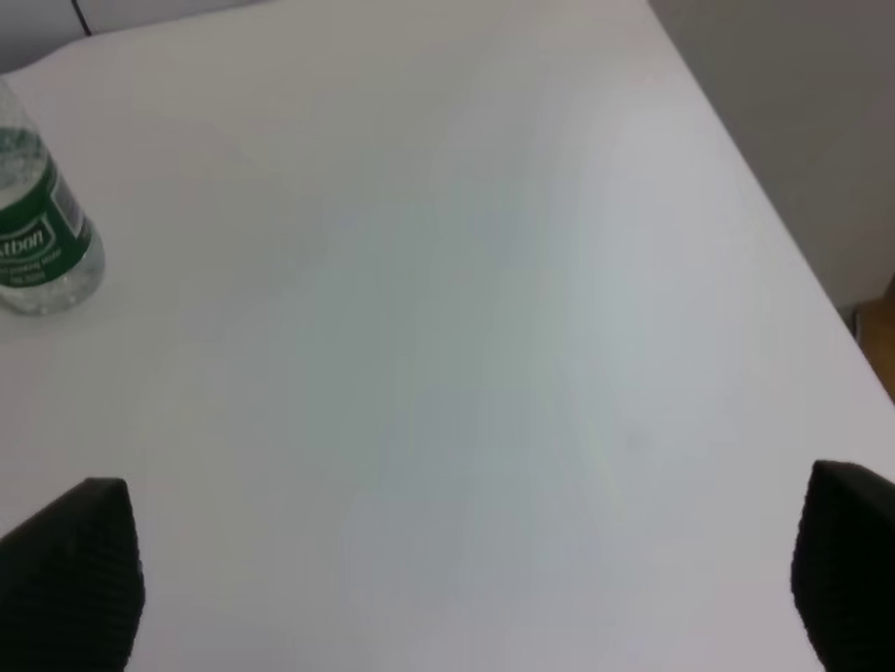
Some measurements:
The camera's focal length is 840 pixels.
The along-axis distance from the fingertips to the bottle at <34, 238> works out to thirty-two centimetres.
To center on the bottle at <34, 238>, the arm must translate left.
